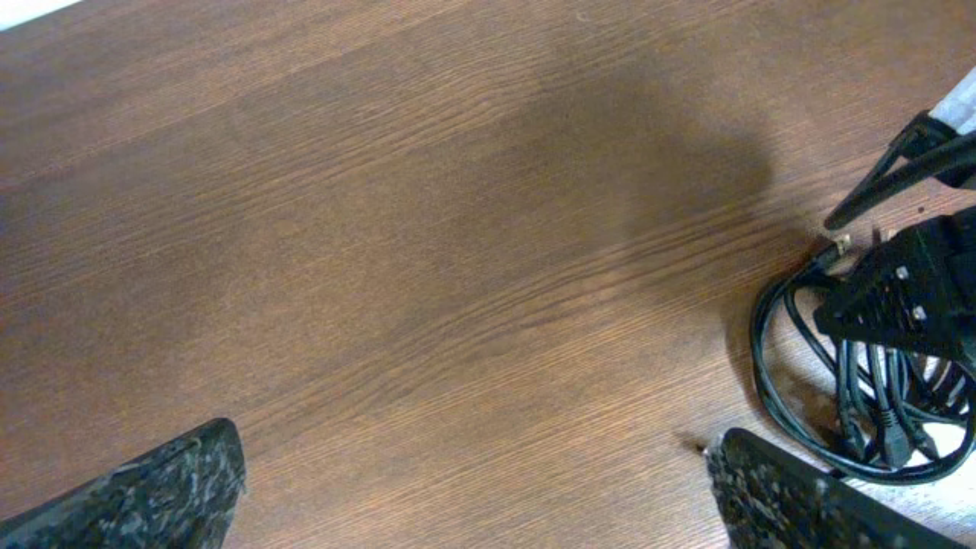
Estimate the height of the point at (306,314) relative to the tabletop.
0mm.

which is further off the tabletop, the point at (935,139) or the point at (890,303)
The point at (935,139).

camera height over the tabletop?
355mm.

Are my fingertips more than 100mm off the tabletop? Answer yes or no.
Yes.

